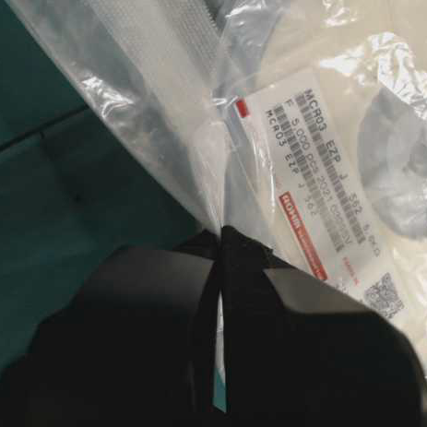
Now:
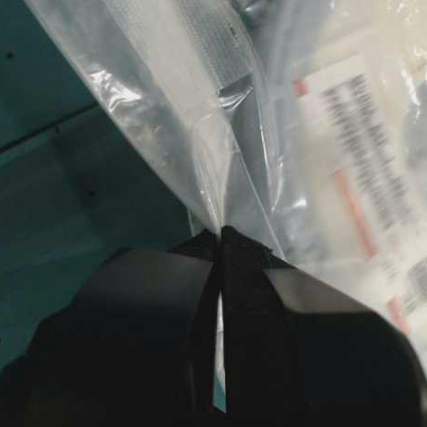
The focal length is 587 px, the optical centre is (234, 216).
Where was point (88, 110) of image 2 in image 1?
[73, 115]
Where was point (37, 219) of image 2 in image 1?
[26, 222]
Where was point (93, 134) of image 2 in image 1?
[80, 137]
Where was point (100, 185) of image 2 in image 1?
[89, 188]
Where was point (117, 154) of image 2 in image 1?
[104, 157]
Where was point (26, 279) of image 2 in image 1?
[17, 282]
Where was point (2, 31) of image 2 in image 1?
out of view
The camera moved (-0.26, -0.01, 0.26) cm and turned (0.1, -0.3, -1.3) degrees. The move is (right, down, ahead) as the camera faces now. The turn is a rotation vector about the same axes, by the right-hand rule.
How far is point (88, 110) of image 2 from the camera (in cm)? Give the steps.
Same point in image 1: (73, 115)
Lens distortion: small
Without the rotation = (73, 115) rotated by (-0.1, 0.3, 1.3) degrees = (79, 113)
Shift in x = 79 - 88 = -9 px, too small to triangulate
Depth by eye ≈ 15.2 cm
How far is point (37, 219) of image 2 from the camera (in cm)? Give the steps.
Same point in image 1: (26, 222)
Lens distortion: small
Without the rotation = (26, 222) rotated by (-0.1, 0.3, 1.3) degrees = (29, 218)
Shift in x = 29 - 37 = -8 px, too small to triangulate
Depth by eye ≈ 14.4 cm
